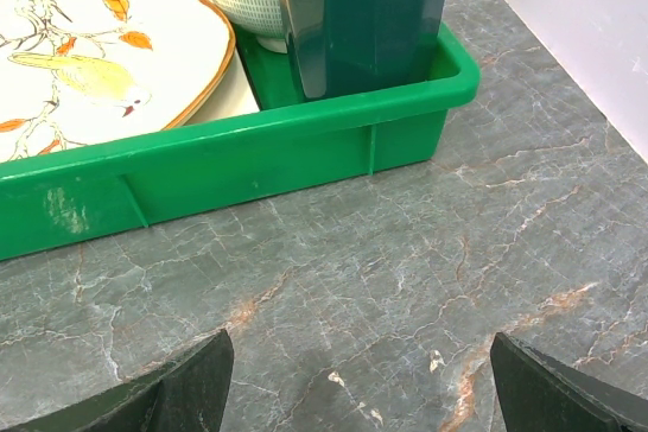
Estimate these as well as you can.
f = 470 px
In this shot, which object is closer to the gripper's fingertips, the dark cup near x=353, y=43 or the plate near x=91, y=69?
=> dark cup
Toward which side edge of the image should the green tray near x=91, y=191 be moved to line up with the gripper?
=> right
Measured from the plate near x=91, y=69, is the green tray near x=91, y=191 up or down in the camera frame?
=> down
